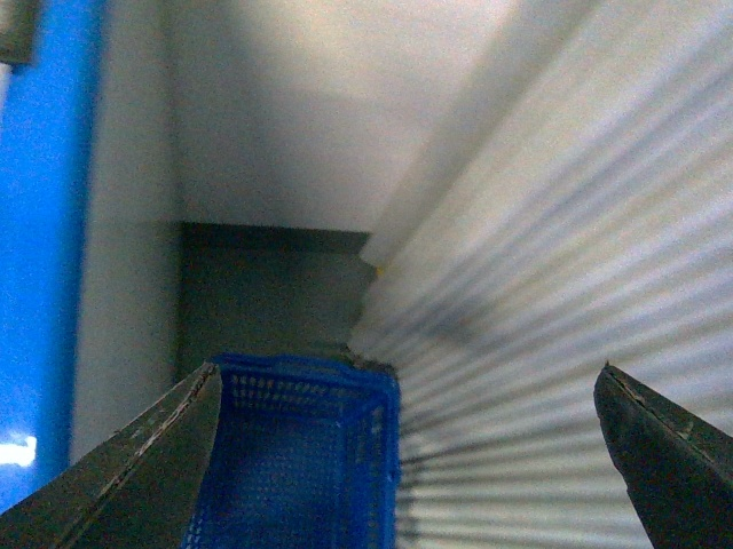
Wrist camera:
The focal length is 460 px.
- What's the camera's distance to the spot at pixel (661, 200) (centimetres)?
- 33.5 cm, roughly.
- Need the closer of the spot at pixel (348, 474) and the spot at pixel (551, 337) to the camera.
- The nearer one is the spot at pixel (551, 337).
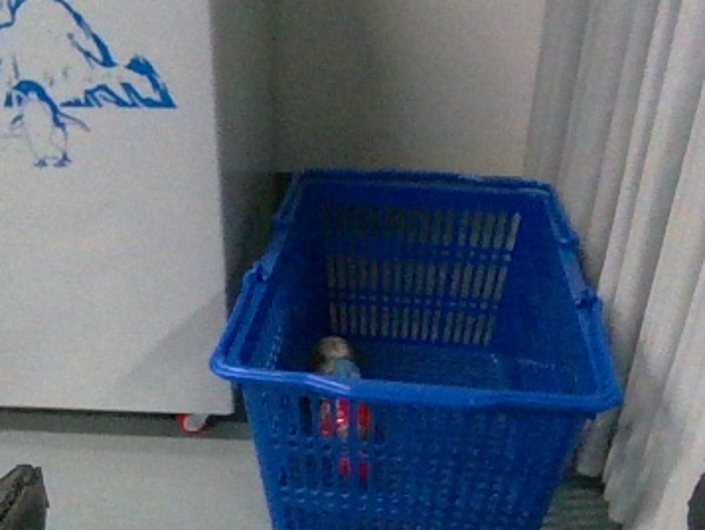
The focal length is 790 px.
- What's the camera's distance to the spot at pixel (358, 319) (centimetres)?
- 111.1 cm, roughly.
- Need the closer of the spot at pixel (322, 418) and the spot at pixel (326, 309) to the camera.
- The nearer one is the spot at pixel (322, 418).
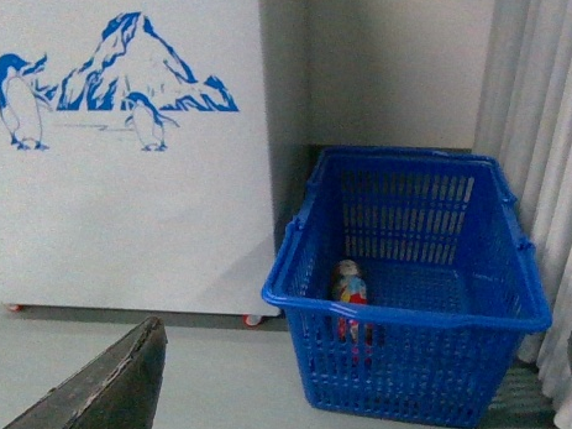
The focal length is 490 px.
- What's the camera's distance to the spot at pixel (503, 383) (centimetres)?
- 74.9 cm, roughly.
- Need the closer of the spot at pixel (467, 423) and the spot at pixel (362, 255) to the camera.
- The nearer one is the spot at pixel (467, 423).
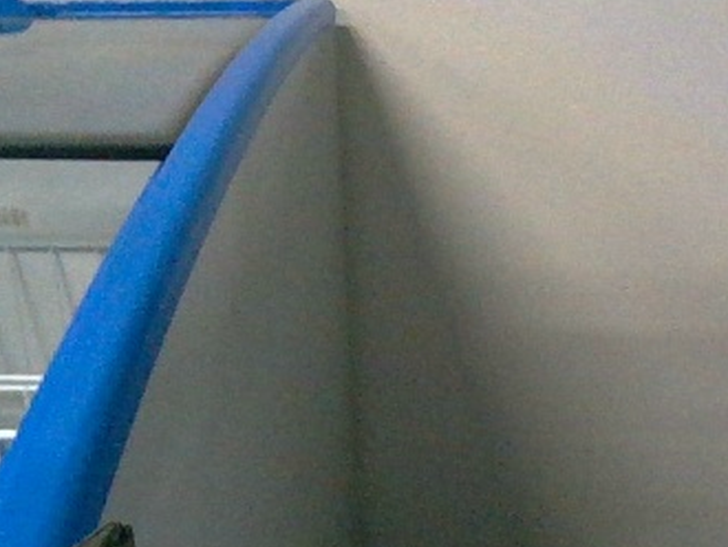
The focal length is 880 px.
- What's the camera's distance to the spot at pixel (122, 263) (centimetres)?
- 35.8 cm, roughly.
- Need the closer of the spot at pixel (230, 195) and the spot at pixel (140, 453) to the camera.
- The nearer one is the spot at pixel (140, 453).
